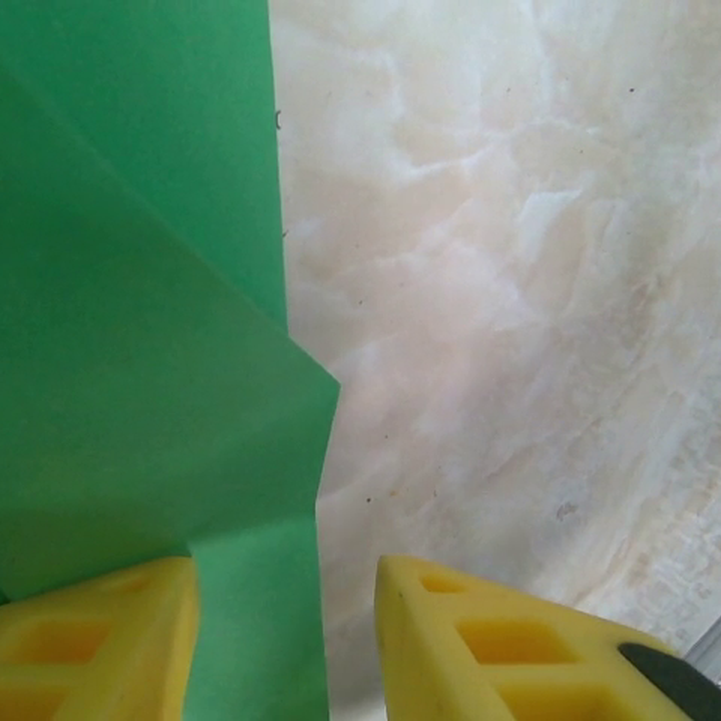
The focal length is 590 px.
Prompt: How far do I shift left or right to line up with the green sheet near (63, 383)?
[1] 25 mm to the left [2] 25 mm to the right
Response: 1

